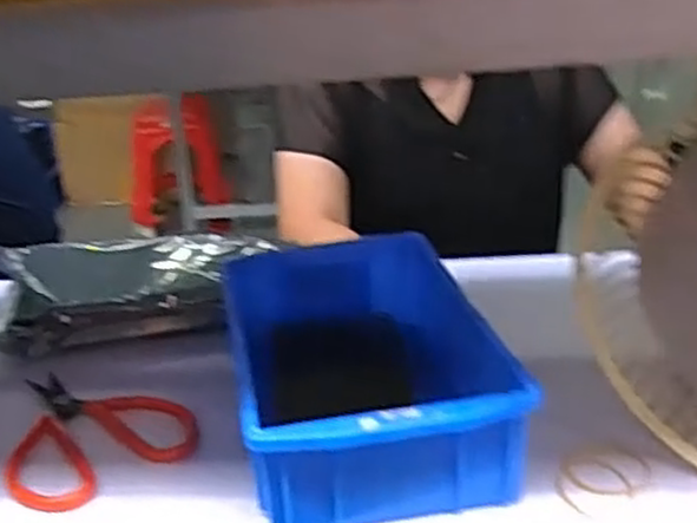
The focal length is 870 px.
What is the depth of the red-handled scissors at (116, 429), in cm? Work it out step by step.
Opposite edges: (11, 451), (197, 450)
Actual size across the view ≈ 10.6 cm
Size in the image = √((197 − 11)² + (451 − 450)²) = 186 px
Distance = focal length × actual size ÷ size in the image = 870 × 10.6 ÷ 186 = 49.6 cm
